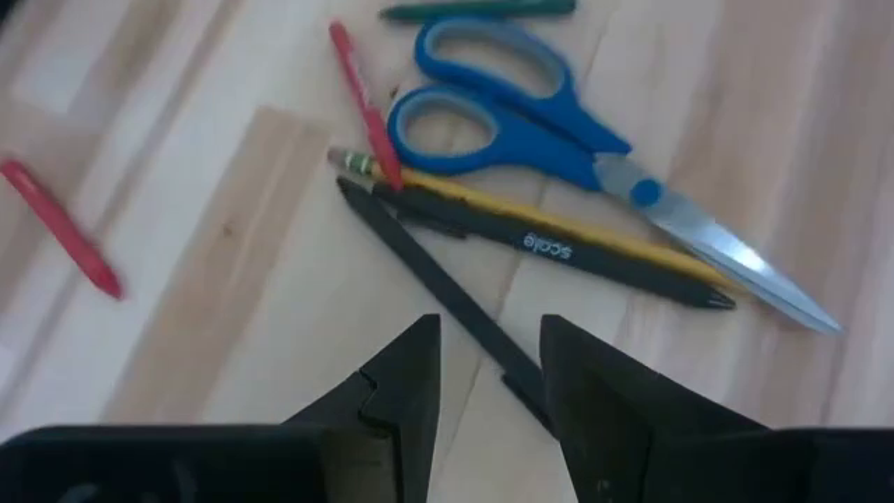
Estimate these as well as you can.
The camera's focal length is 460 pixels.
Question: From the camera's view, which of left or right makes the statement 'the yellow pencil at pixel (355,161) lies to the ___ of the blue-handled scissors at pixel (551,139)' untrue?
Answer: right

Question: Scanning the photo from the right edge inward, does the yellow pencil at pixel (355,161) show up earlier than the blue-handled scissors at pixel (551,139)?
Answer: no

